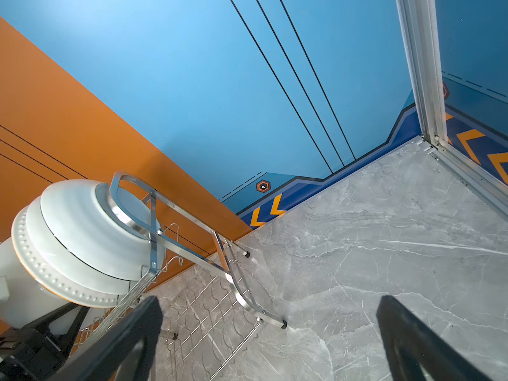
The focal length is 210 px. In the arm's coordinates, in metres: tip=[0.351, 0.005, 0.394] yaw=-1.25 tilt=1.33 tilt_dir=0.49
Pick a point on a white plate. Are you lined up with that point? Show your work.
White plate: at (60, 258)
Spot straight below the gripper: below the picture
Error right in the picture ≈ -0.291 m
Error up in the picture ≈ 0.100 m
Picture right, in the arm's axes = (cos(yaw), sin(yaw)) = (cos(-1.25), sin(-1.25)) = (0.315, -0.949)
Picture up, in the arm's axes = (-sin(yaw), cos(yaw)) = (0.949, 0.315)
Move = error right · picture right + error up · picture up = -0.291 · (0.315, -0.949) + 0.100 · (0.949, 0.315) = (0.003, 0.308) m
New position = tip + move = (0.351, 0.005) + (0.003, 0.308) = (0.354, 0.313) m
Length of the move = √(0.003² + 0.308²) = 0.308 m
Lined up (within 0.02 m)? 0.308 ≥ 0.02, so no
